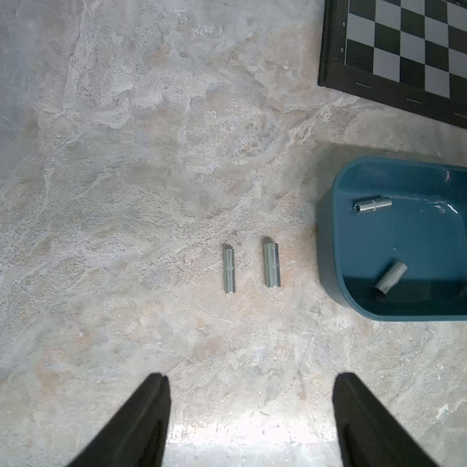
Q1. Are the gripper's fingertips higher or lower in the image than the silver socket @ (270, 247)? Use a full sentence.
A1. The gripper's fingertips are lower in the image.

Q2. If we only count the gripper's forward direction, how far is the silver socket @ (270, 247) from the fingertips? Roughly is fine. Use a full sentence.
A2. Along the gripper's pointing direction, the silver socket @ (270, 247) lies ahead of the fingertips by 8 inches.

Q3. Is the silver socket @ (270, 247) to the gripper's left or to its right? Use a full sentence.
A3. The silver socket @ (270, 247) is positioned to the gripper's right.

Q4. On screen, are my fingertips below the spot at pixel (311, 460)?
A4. No.

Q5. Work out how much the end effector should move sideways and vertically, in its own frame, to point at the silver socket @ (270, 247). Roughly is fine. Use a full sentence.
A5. In the tool frame, pointing the fingers straight at the silver socket @ (270, 247) calls for a shift of 1 inch right and 2 inches down.

